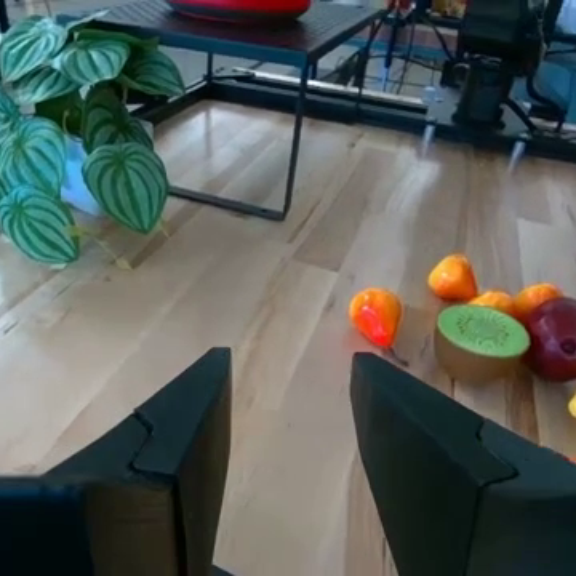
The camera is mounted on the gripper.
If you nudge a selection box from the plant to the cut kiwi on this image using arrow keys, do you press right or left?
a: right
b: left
a
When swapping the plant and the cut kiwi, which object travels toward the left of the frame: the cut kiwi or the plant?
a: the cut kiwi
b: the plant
a
